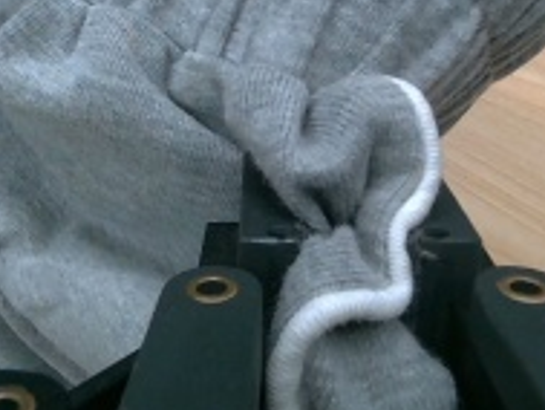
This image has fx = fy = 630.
Operator: Find the distance between pixel (x=298, y=76) and the camera.
Options: 94 mm | 26 mm | 49 mm | 179 mm
Robot: 94 mm
Operator: Which one is deeper in the image, pixel (x=18, y=192) or pixel (x=284, y=1)?
Options: pixel (x=18, y=192) | pixel (x=284, y=1)
Robot: pixel (x=18, y=192)
Operator: Range to pixel (x=503, y=27)?
Options: 66 mm | 45 mm | 98 mm
Robot: 98 mm
